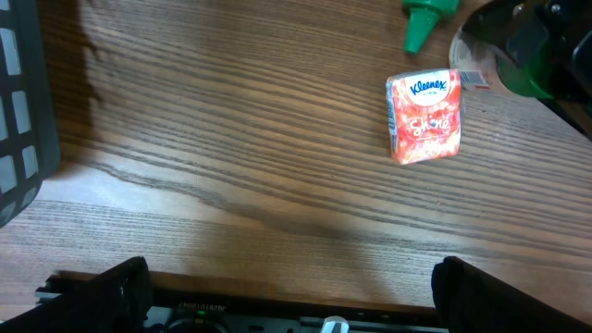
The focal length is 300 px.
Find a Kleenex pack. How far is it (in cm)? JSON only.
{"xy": [425, 116], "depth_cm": 24.3}
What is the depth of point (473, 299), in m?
0.080
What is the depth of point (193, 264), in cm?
30.0
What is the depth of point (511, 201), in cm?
31.2
